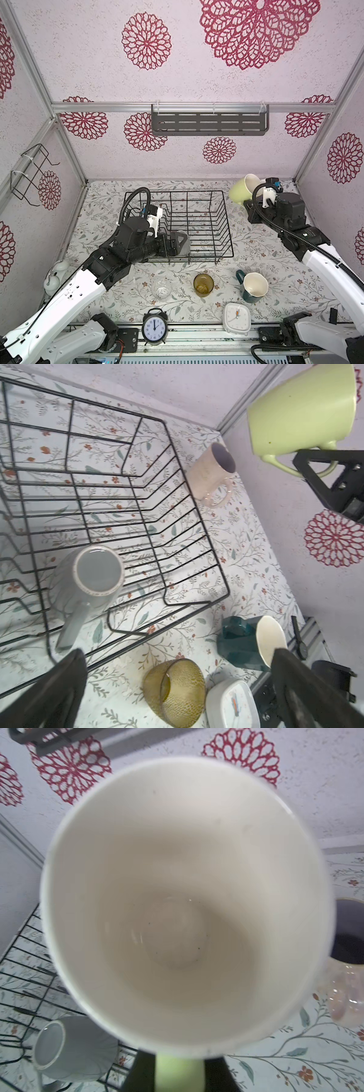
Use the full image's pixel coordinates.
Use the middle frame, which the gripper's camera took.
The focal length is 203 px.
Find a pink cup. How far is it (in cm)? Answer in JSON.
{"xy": [207, 474], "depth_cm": 48.1}
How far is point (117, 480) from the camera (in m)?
0.417
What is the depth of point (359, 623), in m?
0.615
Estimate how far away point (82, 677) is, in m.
0.091
